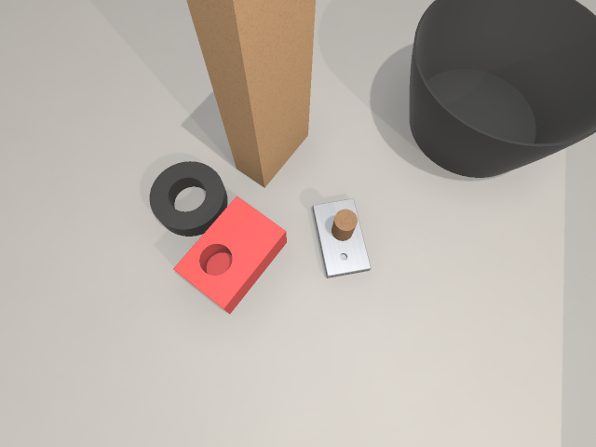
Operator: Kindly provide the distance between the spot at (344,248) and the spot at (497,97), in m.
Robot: 0.221 m
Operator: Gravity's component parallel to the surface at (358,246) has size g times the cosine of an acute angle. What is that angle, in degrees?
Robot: 90°
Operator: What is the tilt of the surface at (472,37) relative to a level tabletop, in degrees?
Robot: 76°
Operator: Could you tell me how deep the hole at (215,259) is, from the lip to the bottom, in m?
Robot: 0.026 m
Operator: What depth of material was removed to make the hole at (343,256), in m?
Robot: 0.004 m
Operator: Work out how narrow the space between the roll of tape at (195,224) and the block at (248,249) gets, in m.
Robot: 0.008 m
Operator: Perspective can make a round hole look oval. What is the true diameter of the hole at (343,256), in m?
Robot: 0.006 m
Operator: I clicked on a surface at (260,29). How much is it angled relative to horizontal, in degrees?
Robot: 90°
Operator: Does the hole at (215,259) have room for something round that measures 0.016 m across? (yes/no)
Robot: yes
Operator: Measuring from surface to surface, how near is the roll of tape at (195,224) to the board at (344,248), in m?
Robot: 0.076 m
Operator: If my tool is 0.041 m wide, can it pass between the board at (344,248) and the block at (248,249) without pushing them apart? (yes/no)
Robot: no
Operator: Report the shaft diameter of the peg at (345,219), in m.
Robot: 0.018 m
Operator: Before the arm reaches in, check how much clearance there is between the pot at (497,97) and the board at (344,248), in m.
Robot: 0.081 m
